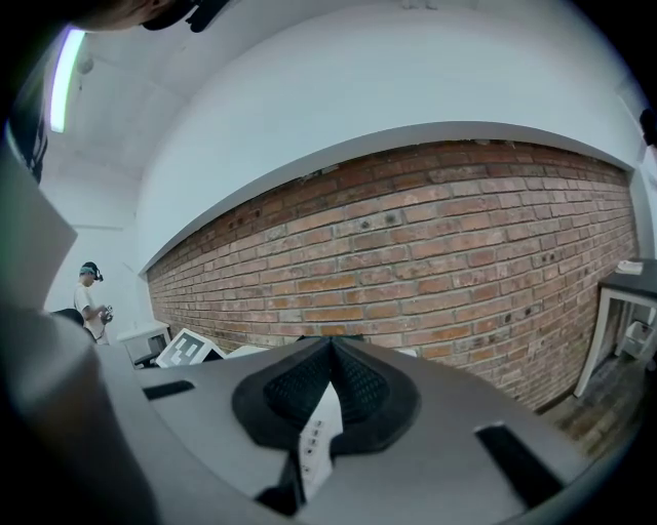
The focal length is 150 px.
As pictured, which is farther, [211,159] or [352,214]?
[211,159]

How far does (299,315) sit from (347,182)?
0.55 meters

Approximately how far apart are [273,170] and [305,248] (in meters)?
0.30

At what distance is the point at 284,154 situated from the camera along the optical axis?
1.451ft

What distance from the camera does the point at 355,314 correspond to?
530 millimetres

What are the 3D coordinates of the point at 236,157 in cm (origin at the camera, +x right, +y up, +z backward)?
(-39.4, 44.1, -52.1)

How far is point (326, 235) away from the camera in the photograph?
556mm

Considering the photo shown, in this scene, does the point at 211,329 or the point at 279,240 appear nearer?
the point at 279,240

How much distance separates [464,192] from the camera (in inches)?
15.74

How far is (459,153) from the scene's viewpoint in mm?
391

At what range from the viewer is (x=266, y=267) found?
2.128 feet

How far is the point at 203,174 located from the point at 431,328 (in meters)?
1.22

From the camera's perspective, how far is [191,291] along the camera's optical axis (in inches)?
35.35

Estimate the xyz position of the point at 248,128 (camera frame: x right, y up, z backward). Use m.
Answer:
(-0.353, 0.580, -0.502)

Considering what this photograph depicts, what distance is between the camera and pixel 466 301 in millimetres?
409

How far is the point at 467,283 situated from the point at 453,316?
0.12m

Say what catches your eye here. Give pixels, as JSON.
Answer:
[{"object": "person", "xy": [86, 297]}]

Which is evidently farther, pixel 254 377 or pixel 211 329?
pixel 211 329
